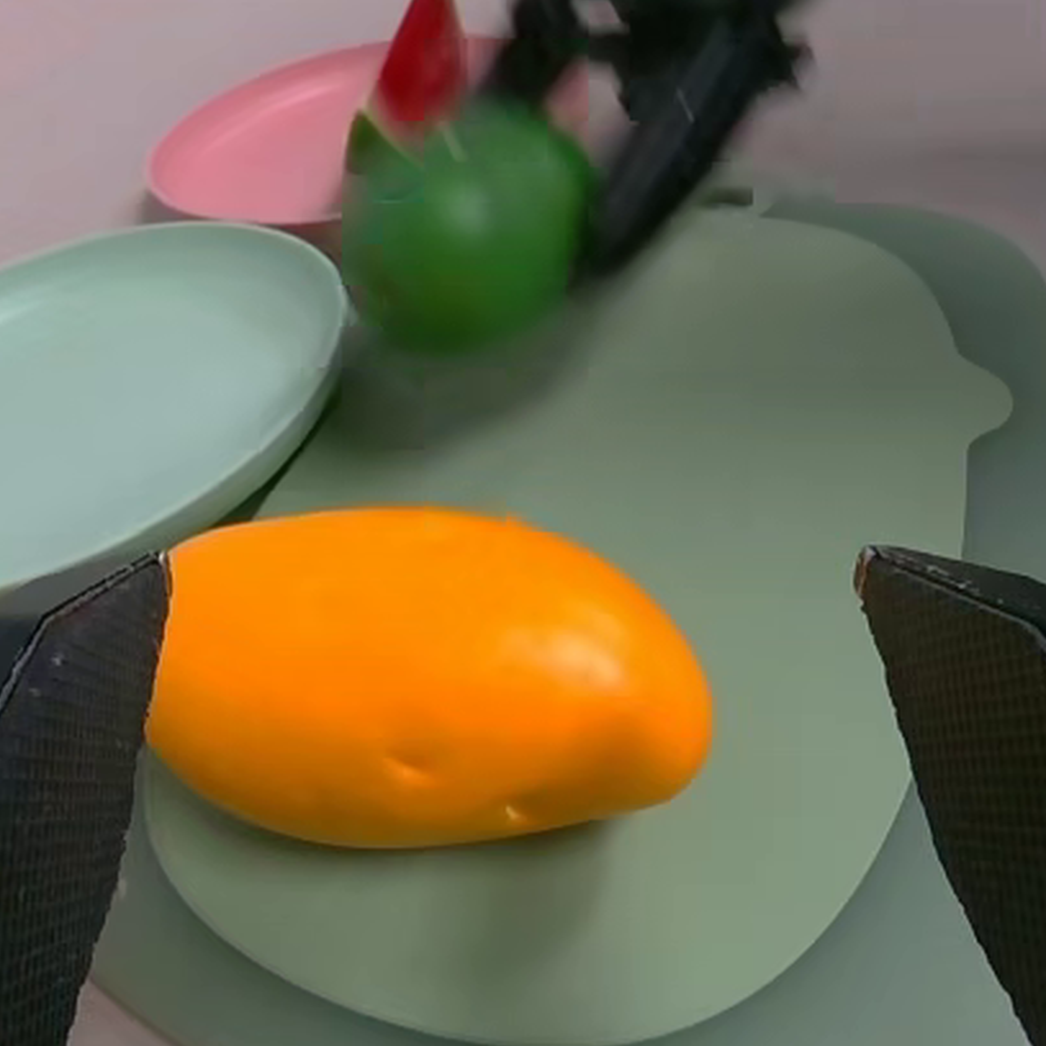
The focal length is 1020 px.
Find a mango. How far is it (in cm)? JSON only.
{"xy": [386, 677], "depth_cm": 16.8}
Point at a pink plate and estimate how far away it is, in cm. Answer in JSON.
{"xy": [255, 155], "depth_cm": 44.3}
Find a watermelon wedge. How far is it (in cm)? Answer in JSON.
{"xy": [404, 106], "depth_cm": 38.9}
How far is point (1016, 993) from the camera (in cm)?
7.7
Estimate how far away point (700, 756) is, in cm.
16.8
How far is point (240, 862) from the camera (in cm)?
19.0
